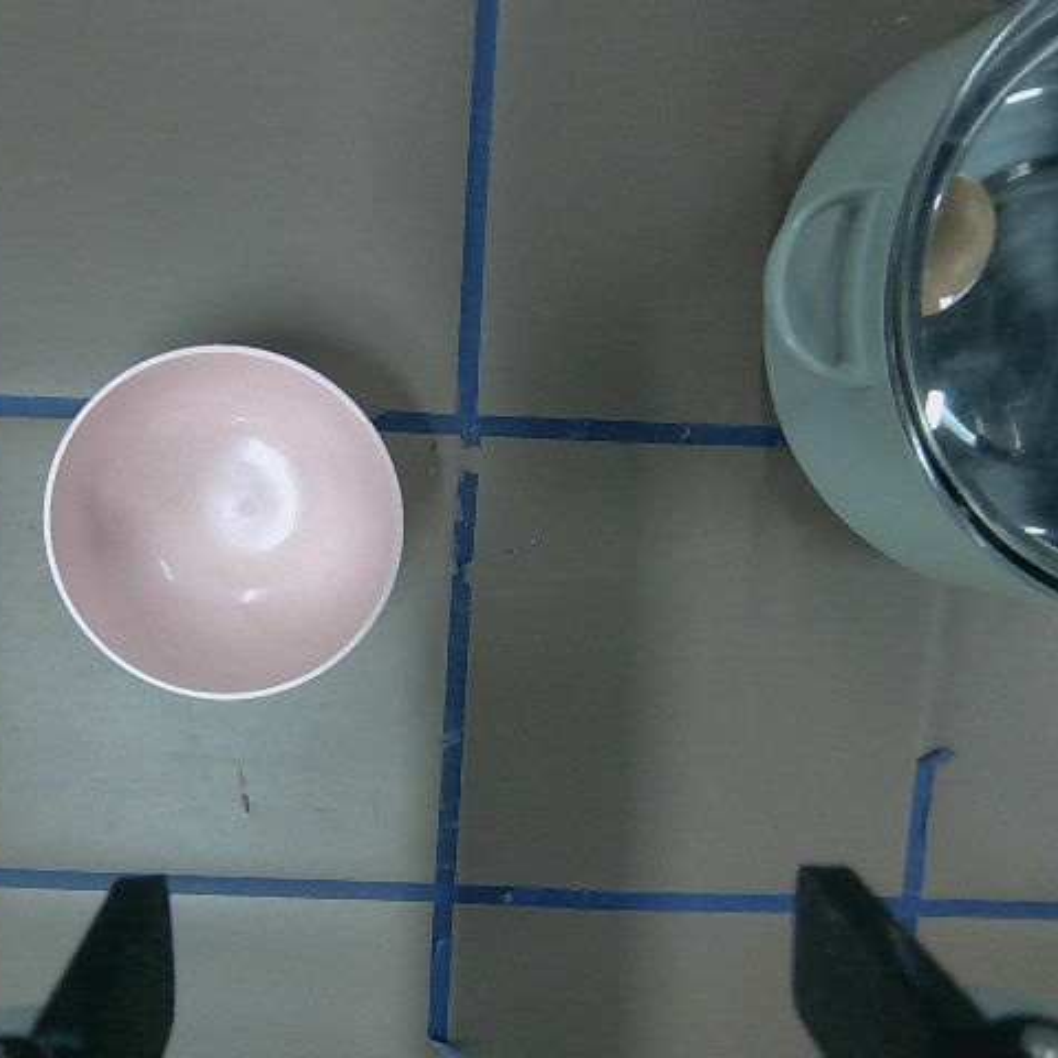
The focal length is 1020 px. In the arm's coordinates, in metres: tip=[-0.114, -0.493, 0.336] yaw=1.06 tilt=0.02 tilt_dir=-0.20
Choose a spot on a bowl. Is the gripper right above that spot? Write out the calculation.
Bowl: pixel (225, 512)
Where the gripper would land: (417, 562)
Offset right in the picture ~ -0.092 m
Offset up in the picture ~ 0.025 m
Picture right, in the arm's axes = (cos(yaw), sin(yaw)) = (cos(1.06), sin(1.06)) = (0.489, 0.872)
Picture up, in the arm's axes = (-sin(yaw), cos(yaw)) = (-0.872, 0.489)
Move = offset right * picture right + offset up * picture up = -0.092 * (0.489, 0.872) + 0.025 * (-0.872, 0.489) = (-0.067, -0.068) m
Target = tip + move = (-0.114, -0.493) + (-0.067, -0.068) = (-0.181, -0.561) m
Distance to move = sqrt((-0.067)**2 + (-0.068)**2) = 0.095 m
Lined up (within 0.02 m)? 0.095 >= 0.02, so no
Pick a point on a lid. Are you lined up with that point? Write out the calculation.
Lid: pixel (995, 303)
Where the gripper would land: (417, 562)
Offset right in the picture ~ 0.255 m
Offset up in the picture ~ 0.120 m
Picture right, in the arm's axes = (cos(yaw), sin(yaw)) = (cos(1.06), sin(1.06)) = (0.489, 0.872)
Picture up, in the arm's axes = (-sin(yaw), cos(yaw)) = (-0.872, 0.489)
Move = offset right * picture right + offset up * picture up = 0.255 * (0.489, 0.872) + 0.120 * (-0.872, 0.489) = (0.020, 0.281) m
Target = tip + move = (-0.114, -0.493) + (0.020, 0.281) = (-0.094, -0.212) m
Distance to move = sqrt(0.020**2 + 0.281**2) = 0.282 m
Lined up (within 0.02 m)? 0.282 >= 0.02, so no
